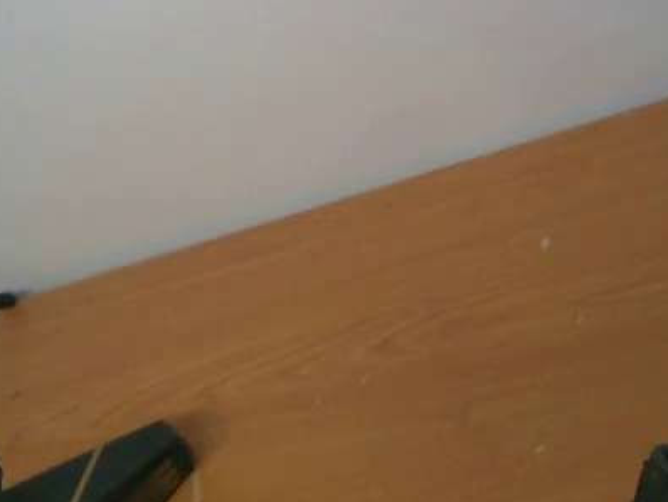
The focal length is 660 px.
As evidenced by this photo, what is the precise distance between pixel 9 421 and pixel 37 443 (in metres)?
0.05

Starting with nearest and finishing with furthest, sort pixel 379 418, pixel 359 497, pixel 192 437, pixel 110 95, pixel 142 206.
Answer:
pixel 359 497, pixel 379 418, pixel 192 437, pixel 110 95, pixel 142 206

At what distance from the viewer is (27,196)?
0.65m

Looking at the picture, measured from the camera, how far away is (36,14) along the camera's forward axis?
1.715 ft

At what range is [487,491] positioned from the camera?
0.39 m

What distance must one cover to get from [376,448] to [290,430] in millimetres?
68

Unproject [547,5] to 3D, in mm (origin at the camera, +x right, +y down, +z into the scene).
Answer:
(170, -195, 524)

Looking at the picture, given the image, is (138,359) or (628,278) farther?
(138,359)

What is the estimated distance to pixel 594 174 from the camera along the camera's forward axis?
53.9 cm

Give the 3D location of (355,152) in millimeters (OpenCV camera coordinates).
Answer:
(20, -92, 615)

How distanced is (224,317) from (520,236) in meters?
0.26

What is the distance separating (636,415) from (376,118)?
325 mm

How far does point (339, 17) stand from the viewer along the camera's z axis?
0.53m

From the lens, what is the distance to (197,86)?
0.57 m

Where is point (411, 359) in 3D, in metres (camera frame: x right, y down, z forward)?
(0.055, 0.077, 0.475)

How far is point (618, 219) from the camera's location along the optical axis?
1.632 ft

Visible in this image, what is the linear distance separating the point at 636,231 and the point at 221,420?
0.34m

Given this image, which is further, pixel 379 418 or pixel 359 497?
pixel 379 418

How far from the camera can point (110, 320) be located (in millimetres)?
637

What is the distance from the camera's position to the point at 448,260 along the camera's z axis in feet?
1.74

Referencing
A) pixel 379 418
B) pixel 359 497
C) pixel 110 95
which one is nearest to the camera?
pixel 359 497

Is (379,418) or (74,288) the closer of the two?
(379,418)

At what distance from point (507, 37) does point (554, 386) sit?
28.7 cm
